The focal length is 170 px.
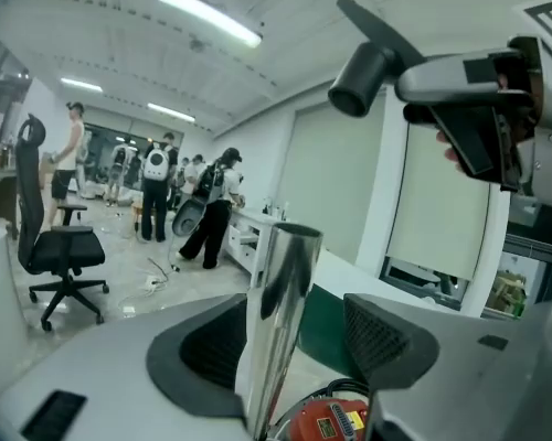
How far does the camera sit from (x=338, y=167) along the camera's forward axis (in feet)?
6.126

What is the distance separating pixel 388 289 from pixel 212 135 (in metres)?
5.376

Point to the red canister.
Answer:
(328, 431)

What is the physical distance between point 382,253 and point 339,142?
4.694 feet

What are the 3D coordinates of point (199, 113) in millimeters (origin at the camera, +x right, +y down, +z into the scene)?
(-1955, -2610, 3536)

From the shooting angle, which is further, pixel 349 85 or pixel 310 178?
pixel 310 178

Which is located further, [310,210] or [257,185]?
[257,185]

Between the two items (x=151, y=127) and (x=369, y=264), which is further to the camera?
(x=151, y=127)

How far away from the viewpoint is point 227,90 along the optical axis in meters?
2.812

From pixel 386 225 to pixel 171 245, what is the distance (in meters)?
2.759

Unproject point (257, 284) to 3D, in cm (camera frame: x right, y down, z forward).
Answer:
(-21.9, 74.6, 187.4)

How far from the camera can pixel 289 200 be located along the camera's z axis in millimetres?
2419

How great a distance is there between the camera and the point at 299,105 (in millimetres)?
2324

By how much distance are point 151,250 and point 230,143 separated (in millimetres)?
3210

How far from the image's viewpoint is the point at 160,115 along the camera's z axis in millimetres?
3766

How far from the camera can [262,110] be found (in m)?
3.151

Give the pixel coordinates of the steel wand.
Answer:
[278, 310]

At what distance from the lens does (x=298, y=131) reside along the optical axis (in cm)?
246.4

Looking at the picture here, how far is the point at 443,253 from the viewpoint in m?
0.986
